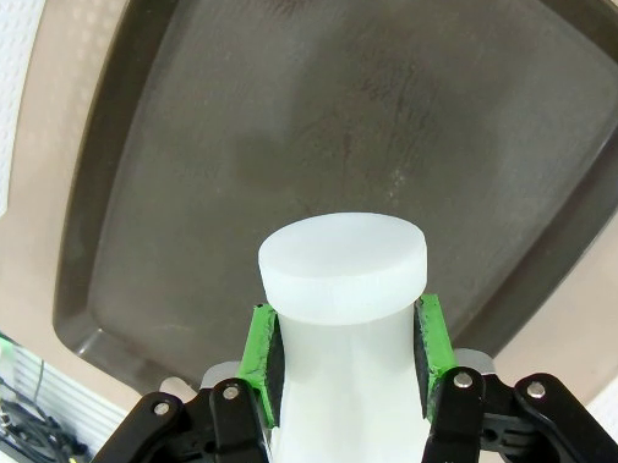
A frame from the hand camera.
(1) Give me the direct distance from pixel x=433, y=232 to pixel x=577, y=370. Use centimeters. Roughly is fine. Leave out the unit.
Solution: 18
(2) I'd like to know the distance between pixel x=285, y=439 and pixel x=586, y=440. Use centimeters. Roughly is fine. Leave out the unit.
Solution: 10
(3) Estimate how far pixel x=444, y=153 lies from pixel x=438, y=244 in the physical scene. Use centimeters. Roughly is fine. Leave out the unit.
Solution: 6
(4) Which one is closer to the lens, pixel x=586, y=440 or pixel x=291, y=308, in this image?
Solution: pixel x=586, y=440
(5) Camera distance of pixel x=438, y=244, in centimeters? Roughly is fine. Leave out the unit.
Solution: 26
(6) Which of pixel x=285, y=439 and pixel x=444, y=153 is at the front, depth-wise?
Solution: pixel x=285, y=439
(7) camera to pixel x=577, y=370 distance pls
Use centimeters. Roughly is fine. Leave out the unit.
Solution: 29
